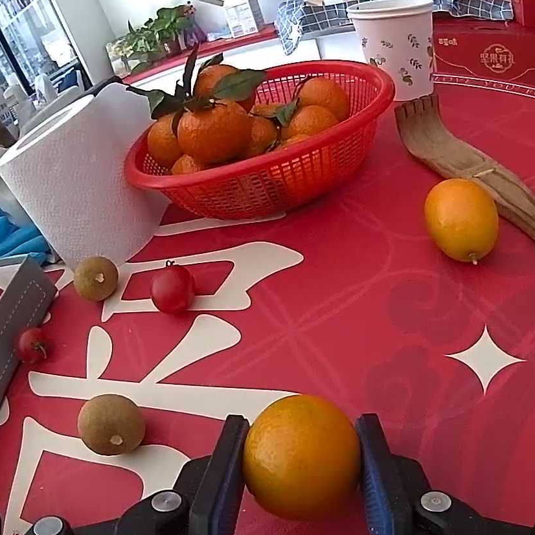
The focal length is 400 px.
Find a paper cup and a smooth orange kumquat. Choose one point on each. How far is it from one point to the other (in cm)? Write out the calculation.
Paper cup: at (394, 46), depth: about 24.6 cm
Smooth orange kumquat: at (302, 455), depth: about 9.4 cm
Offset in the image plane: about 25.4 cm
Depth offset = 24.6 - 9.4 = 15.2 cm
Straight-line distance = sqrt(offset in the image plane^2 + depth offset^2) = sqrt(25.4^2 + 15.2^2) = 29.6 cm
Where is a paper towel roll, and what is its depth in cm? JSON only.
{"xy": [78, 192], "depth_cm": 19.4}
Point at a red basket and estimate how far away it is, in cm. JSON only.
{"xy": [273, 179], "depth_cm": 18.3}
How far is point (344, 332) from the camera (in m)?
0.161
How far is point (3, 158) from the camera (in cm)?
18.2
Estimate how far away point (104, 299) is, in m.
0.219
